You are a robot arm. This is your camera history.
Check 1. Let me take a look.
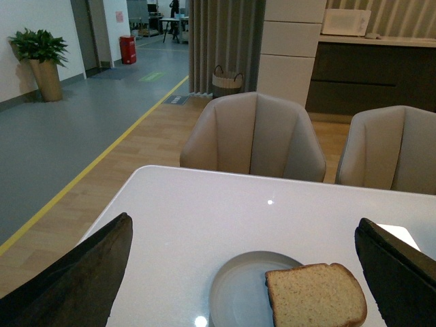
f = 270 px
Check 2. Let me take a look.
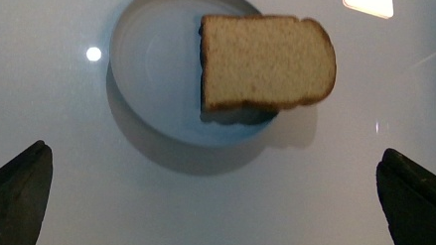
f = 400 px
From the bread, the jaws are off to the left as seen in the photo.
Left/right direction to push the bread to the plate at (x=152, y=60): left.
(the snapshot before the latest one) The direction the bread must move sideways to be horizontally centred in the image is left.
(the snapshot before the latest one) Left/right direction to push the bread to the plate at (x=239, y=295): left.
